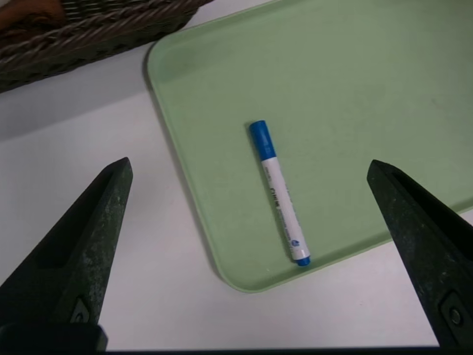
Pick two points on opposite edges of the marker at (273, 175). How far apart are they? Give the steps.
Physical span ≈ 14.5 cm
Endpoints: (255, 122), (304, 266)
Span in the image = √((304 - 255)² + (266 - 122)²) = 152 px
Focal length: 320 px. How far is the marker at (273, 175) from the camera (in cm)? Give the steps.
Depth = focal length × physical span / span in the image = 320 × 14.5 / 152 = 30.5 cm
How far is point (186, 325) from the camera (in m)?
0.307
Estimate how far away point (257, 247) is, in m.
0.312
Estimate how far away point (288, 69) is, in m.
0.330
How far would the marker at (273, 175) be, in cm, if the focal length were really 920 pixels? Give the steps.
Depth = focal length × physical span / span in the image = 920 × 14.5 / 152 = 87.8 cm
